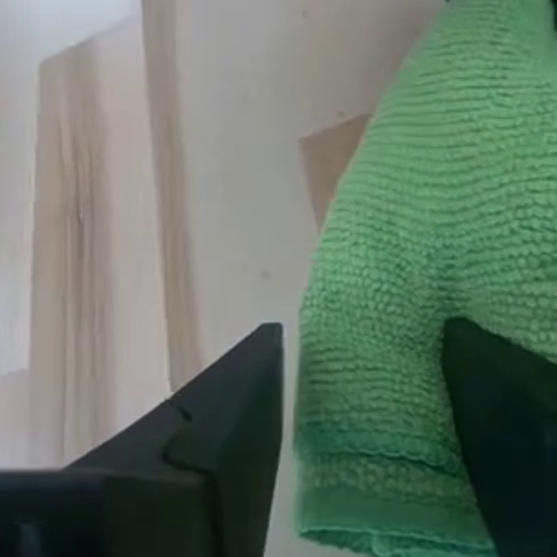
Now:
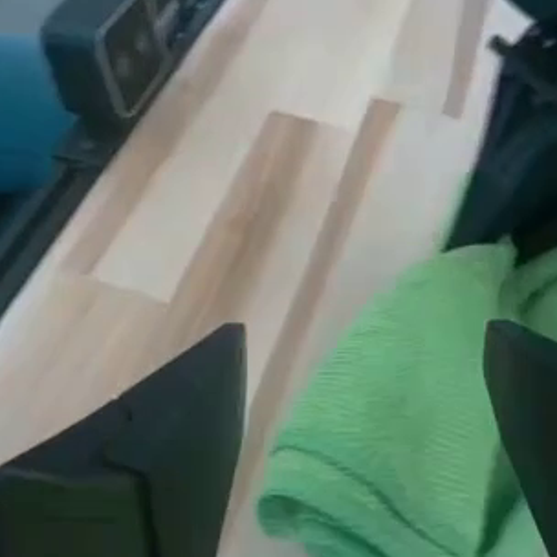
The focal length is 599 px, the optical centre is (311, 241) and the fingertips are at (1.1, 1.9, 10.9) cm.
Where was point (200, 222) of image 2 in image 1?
[24, 241]
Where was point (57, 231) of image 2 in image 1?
out of view
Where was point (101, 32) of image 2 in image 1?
out of view
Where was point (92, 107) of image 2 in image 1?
out of view
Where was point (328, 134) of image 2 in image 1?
[112, 37]
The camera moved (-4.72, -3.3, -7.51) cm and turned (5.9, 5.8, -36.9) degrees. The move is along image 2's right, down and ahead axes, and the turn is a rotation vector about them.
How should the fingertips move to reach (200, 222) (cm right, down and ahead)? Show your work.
Match in image 1: (24, 241)
Lens distortion: small
Corrected for the turn = (24, 241) rotated by (-5.9, -5.8, 36.9) degrees = (-5, 101)
Disparity in x = -5 − 200 = -205 px
Pixels from centre = -5 − 311 = -316 px
Depth = (focal length × move right − pixels from centre × move ahead) / disparity = (599 × (-4.72) − (-316) × (-7.51)) / (-205) = (-2827.28 − 2373.16) / (-205) = -5200.44 / (-205) = 25.4 cm
Right of the camera = (x − centre x) × depth / focal length = (200 − 311) × 25.4 / 599 = -4.7 cm
Down from the camera = (y − centre y) × depth / focal length = (222 − 241) × 25.4 / 599 = -0.8 cm
From the fingertips = (right, down, depth) − fingertips = (-4.7, -0.8, 25.4) − (1.1, 1.9, 10.9) = (-5.8, -2.7, 14.5) cm
If I closed now, would that point be between the fingertips? no
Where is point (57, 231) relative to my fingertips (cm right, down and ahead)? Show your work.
Match in image 1: out of view, so can't triangulate
Depth ≈ 24.5 cm
Right of the camera = (x − centre x) × depth / focal length = (57 − 311) × 24.5 / 599 = -10.4 cm
Down from the camera = (y − centre y) × depth / focal length = (231 − 241) × 24.5 / 599 = -0.4 cm
From the fingertips = (right, down, depth) − fingertips = (-10.4, -0.4, 24.5) − (1.1, 1.9, 10.9) = (-11.5, -2.3, 13.6) cm
If I closed now, would that point be between the fingertips? no
